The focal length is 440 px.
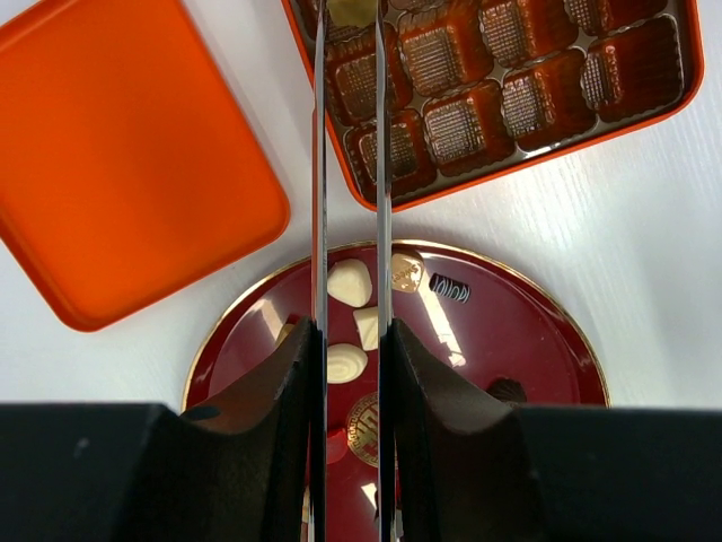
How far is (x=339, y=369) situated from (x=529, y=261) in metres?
0.149

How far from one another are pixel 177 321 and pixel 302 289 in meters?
0.097

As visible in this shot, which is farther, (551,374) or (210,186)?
(551,374)

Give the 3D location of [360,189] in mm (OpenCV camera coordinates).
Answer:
(-1, -45, 236)

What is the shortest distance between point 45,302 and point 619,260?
396 mm

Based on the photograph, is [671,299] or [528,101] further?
[671,299]

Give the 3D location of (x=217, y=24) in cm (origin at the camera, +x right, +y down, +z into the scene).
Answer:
(-8.8, -15.0, 26.5)

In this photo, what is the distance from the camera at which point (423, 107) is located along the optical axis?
0.882ft

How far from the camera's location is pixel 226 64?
10.67 inches

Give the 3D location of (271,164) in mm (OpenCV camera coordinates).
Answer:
(-59, -71, 286)

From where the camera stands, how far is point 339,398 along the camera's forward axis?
0.328 metres

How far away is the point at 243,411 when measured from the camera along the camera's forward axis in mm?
73

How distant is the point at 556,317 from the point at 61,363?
0.362 m

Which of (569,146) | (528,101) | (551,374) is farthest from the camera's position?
(551,374)

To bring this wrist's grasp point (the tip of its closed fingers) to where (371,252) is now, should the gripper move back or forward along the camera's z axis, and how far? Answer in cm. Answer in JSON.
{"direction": "forward", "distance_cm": 14.2}

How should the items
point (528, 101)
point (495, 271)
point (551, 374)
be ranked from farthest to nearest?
point (551, 374) > point (495, 271) > point (528, 101)

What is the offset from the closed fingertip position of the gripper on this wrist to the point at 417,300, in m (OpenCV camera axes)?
(0.042, 0.001, 0.155)

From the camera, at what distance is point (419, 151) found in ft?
0.906

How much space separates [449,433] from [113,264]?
0.320m

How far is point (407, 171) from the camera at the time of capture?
0.281m

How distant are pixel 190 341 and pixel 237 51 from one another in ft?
0.656

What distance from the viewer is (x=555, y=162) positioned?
280mm

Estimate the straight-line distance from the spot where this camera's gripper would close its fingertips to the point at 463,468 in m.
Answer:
0.099

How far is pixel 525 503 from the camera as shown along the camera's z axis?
3.7 cm

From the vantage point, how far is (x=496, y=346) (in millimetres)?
313

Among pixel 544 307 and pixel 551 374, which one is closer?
pixel 544 307

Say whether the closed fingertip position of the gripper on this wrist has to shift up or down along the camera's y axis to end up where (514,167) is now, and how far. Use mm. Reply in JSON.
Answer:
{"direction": "up", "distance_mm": 72}
